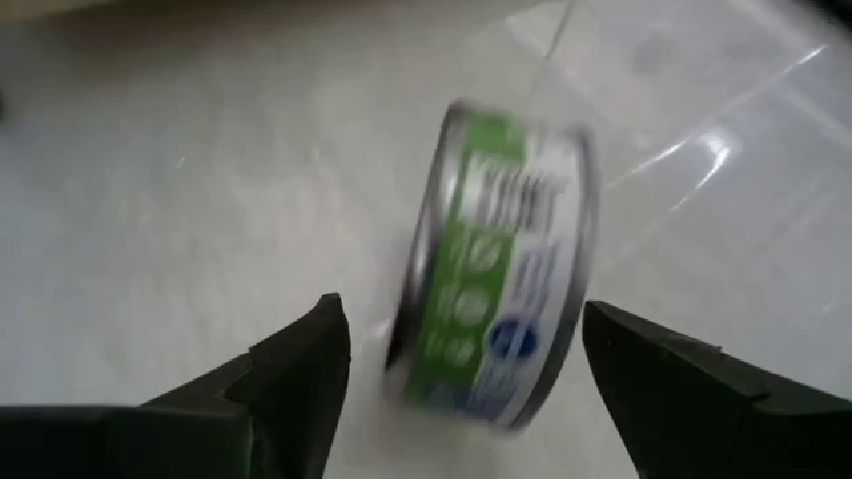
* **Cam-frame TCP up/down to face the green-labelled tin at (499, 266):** Up
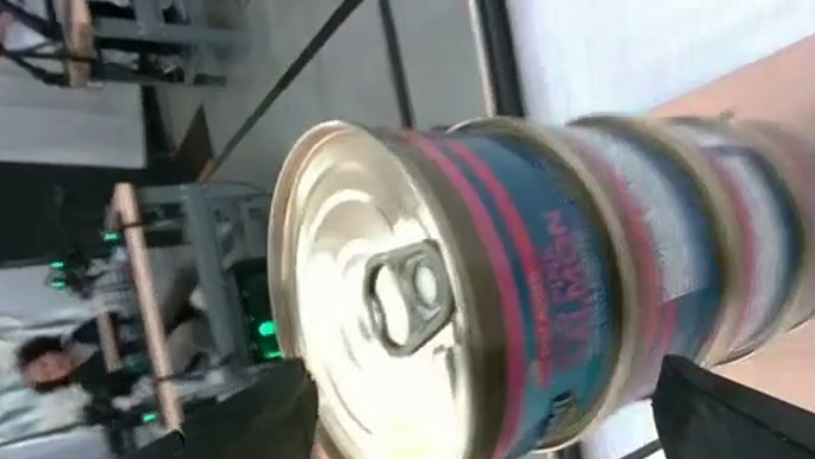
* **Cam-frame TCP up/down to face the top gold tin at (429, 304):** Up
